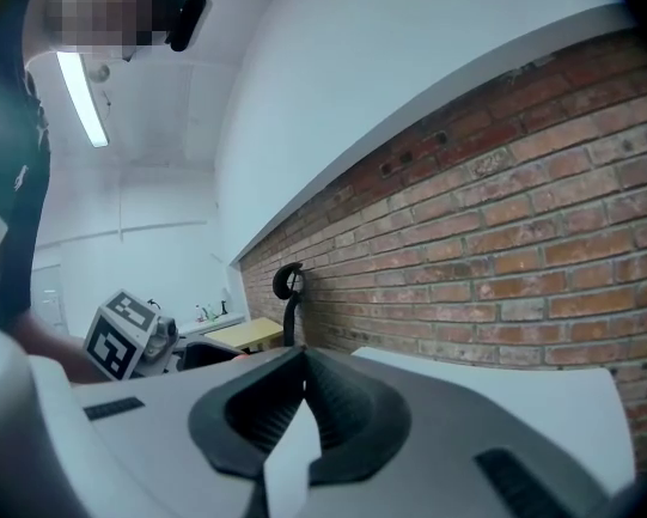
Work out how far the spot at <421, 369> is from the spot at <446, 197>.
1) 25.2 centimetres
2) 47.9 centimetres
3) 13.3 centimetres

2)

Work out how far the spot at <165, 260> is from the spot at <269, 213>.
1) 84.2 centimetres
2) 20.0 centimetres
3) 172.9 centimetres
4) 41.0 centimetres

3)

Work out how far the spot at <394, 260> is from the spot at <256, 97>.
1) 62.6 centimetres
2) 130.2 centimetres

2)

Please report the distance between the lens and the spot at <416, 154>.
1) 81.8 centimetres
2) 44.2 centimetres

2)

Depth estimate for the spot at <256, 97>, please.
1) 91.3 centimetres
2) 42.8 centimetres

1)

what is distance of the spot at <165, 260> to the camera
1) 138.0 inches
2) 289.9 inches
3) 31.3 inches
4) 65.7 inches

4)

